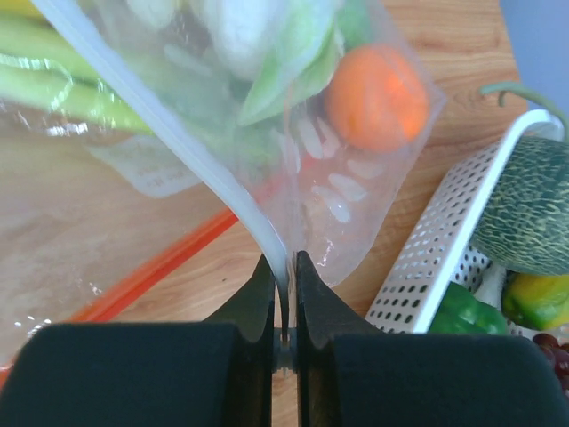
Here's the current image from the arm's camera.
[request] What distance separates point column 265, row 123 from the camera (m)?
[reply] Depth: 0.239 m.
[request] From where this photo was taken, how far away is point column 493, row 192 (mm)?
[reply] It's roughly 267 mm from the lens.
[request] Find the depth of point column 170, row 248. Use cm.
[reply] Around 23.0 cm.
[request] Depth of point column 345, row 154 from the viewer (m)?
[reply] Maybe 0.282 m.
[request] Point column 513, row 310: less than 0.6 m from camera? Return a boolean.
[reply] True
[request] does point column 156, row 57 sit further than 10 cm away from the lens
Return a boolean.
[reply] True
